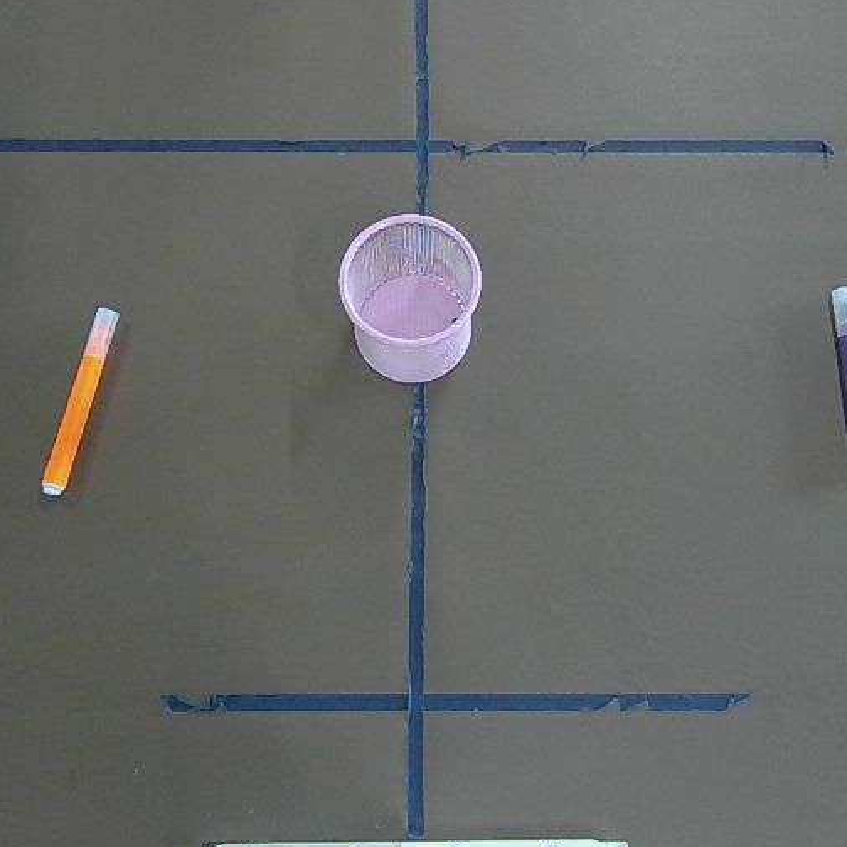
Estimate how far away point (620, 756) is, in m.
0.746
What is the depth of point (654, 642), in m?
0.768
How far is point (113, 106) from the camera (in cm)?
90.5
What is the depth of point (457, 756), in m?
0.744
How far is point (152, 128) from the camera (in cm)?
90.1
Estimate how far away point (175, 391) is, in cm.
82.8
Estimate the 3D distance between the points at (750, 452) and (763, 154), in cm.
23.2
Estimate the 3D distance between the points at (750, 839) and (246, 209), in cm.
54.7
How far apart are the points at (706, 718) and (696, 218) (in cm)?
35.2
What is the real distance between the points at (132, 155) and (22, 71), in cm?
11.9
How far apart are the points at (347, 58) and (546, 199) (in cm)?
19.6
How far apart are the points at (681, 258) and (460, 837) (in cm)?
41.9
